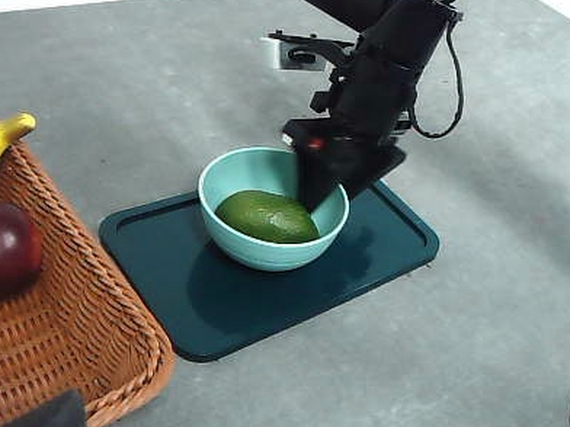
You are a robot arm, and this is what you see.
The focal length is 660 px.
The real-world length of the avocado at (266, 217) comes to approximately 7.9 centimetres.
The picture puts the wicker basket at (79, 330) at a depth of 44.1 centimetres.
